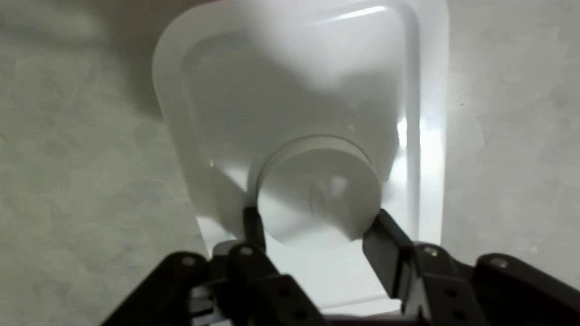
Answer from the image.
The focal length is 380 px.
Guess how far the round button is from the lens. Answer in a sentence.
The image puts the round button at a depth of 0.153 metres.
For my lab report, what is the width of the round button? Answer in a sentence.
The real width of the round button is roughly 0.050 metres.
